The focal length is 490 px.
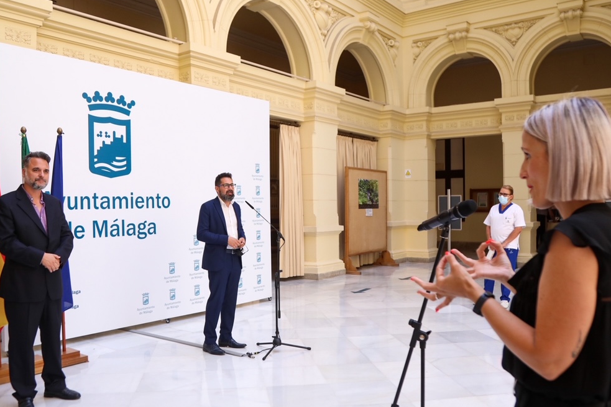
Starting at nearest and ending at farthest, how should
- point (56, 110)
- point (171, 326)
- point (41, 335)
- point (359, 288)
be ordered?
point (41, 335)
point (56, 110)
point (171, 326)
point (359, 288)

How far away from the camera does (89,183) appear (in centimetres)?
473

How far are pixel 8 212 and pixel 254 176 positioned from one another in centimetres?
370

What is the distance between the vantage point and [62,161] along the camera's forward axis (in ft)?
14.4

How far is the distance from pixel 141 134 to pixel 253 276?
251 centimetres

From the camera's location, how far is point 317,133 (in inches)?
345

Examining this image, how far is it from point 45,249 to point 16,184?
1.12 metres

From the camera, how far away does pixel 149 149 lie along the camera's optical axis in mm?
5299

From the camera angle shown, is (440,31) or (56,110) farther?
(440,31)

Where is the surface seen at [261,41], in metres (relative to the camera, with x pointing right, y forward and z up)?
(-1.11, 12.12, 4.04)

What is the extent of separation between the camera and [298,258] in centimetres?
861

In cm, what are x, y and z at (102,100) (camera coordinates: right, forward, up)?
(-205, 486, 104)

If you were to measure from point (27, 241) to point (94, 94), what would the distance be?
6.65 feet

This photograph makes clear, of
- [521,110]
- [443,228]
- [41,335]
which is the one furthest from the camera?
[521,110]

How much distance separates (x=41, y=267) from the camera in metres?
3.29

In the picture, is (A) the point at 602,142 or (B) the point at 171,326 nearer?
(A) the point at 602,142

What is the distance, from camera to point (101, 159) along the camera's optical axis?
4837mm

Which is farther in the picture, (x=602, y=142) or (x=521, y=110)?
(x=521, y=110)

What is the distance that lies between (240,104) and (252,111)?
0.84 feet

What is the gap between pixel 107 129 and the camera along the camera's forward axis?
16.0 ft

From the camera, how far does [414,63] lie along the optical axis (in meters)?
11.4

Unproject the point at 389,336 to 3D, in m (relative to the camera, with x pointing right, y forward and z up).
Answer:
(0.88, 5.21, -1.41)

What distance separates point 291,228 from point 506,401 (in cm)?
528
